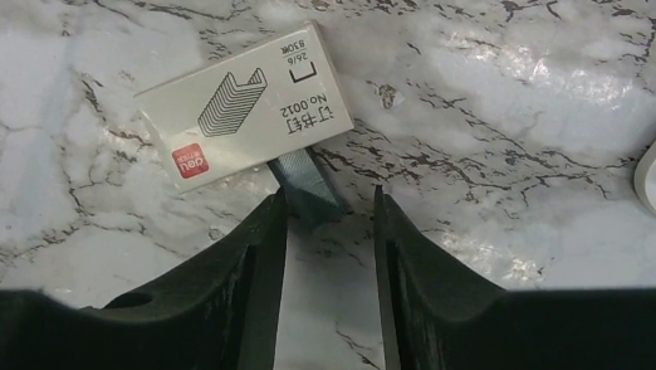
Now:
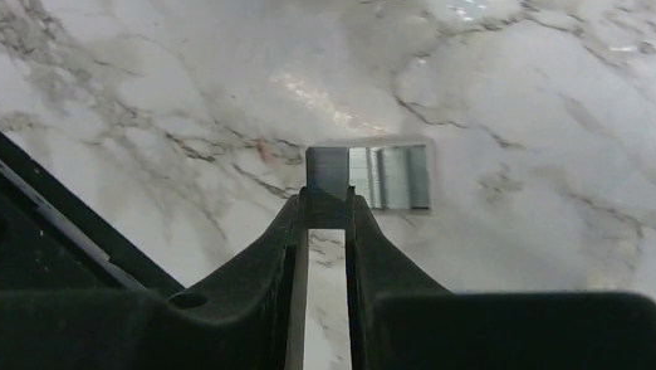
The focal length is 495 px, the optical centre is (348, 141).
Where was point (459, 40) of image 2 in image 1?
[25, 260]
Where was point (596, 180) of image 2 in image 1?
out of view
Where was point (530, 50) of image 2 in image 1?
[103, 258]
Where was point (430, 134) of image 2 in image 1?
hidden
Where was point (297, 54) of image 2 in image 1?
out of view
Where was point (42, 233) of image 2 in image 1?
out of view
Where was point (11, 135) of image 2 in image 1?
out of view
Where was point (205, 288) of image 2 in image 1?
on the gripper
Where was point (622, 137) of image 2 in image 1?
hidden
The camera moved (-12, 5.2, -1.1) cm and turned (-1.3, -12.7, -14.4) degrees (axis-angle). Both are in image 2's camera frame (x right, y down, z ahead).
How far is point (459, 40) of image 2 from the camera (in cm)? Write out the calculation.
In image 1: (25, 260)
Lens distortion: small
Without the rotation = (25, 260) rotated by (1.3, 12.7, 14.4) degrees = (148, 174)
Parallax in x = 148 − 459 = -311 px
Pixels from centre = 148 − 348 = -200 px
Depth = (focal length × move right − pixels from centre × move ahead) / parallax = (495 × (-12) − (-200) × (-1.1)) / (-311) = (-5940 − 220) / (-311) = -6160 / (-311) = 19.8 cm
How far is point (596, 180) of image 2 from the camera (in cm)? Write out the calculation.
In image 1: out of view, so can't triangulate
Estimated depth ≈ 18.8 cm
